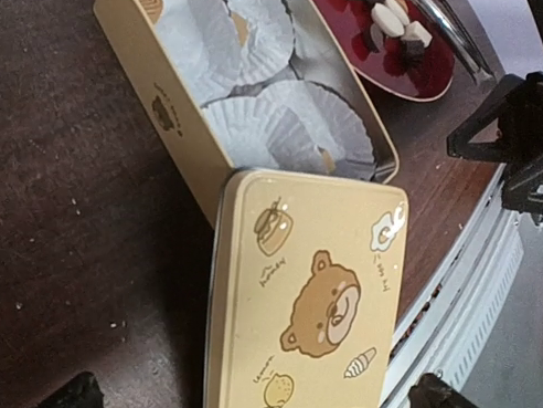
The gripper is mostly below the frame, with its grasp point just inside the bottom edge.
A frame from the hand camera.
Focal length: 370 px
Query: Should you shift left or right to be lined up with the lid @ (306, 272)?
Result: Right.
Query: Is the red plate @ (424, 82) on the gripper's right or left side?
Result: Right.
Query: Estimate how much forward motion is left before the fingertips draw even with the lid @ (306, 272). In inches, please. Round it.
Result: About 3 in.
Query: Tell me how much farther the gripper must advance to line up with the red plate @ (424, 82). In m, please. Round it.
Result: About 0.31 m.
